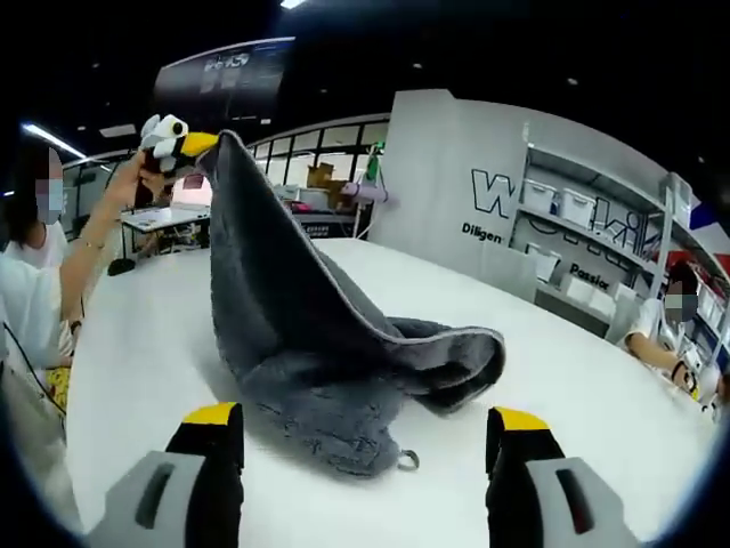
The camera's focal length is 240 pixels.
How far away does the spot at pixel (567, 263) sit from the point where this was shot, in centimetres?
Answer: about 171.9 cm
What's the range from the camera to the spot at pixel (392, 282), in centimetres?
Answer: about 68.5 cm
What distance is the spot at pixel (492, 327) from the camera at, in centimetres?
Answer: about 50.7 cm
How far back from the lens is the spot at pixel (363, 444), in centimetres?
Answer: about 16.6 cm
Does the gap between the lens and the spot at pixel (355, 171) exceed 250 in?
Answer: no
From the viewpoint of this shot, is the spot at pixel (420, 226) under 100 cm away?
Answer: no
